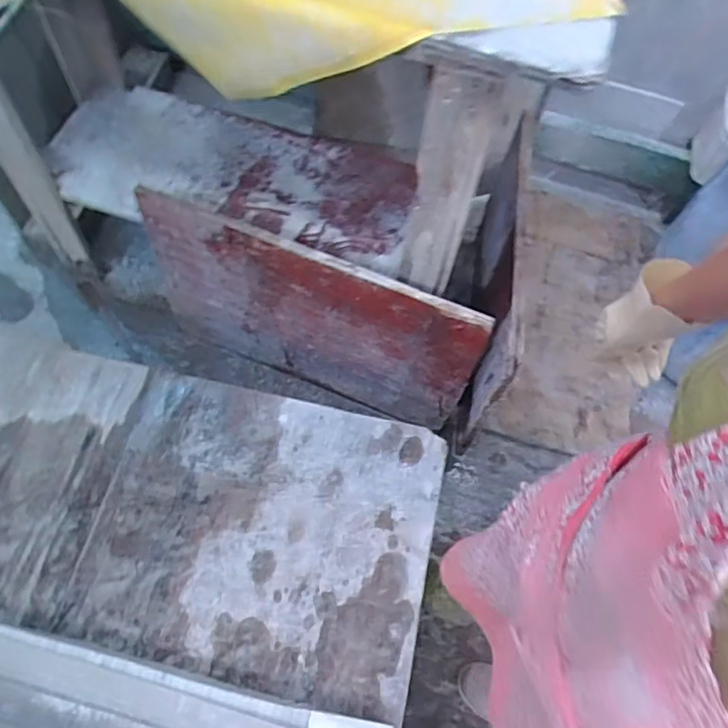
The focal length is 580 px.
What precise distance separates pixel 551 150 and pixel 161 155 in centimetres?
90.3

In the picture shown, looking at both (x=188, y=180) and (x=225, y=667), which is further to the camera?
(x=188, y=180)

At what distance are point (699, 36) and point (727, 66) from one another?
0.149m

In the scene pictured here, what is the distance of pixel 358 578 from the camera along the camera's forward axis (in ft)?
2.829

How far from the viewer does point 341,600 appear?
0.846 m

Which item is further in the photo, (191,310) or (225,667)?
(191,310)

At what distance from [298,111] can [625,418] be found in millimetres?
932

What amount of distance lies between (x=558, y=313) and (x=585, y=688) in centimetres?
112.6

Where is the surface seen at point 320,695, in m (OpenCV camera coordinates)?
(-0.059, 0.452, 0.790)

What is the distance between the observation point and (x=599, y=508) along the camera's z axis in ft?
1.327

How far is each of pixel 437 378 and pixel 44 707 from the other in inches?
28.55

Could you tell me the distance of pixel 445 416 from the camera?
1.147m

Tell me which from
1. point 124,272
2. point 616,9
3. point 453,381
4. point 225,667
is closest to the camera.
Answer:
point 616,9

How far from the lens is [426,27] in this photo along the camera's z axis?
1.948 feet

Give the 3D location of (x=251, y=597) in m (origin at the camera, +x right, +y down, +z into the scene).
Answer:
(-0.164, 0.341, 0.845)

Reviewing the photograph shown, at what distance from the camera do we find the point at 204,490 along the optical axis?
0.906m

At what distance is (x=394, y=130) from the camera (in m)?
1.213

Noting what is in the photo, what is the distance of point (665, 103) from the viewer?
1.293 m

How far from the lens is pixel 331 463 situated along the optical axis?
3.063 ft

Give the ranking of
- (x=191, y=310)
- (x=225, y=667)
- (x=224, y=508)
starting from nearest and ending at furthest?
(x=225, y=667), (x=224, y=508), (x=191, y=310)

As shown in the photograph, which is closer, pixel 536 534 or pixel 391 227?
pixel 536 534

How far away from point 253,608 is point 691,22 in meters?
1.354

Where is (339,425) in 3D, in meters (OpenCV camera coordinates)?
(-0.040, 0.101, 0.957)
